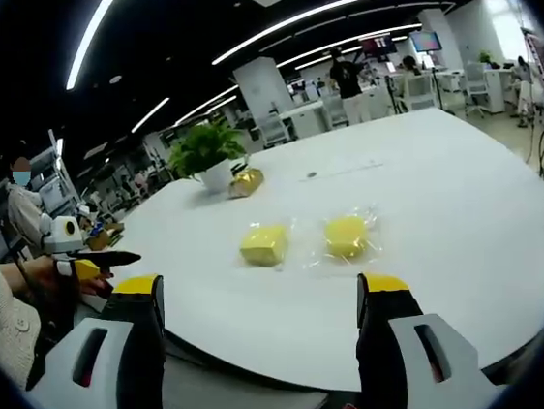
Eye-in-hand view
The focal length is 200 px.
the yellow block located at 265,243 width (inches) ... 4
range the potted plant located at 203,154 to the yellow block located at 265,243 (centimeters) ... 54
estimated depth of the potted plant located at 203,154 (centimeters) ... 81
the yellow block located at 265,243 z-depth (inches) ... 15
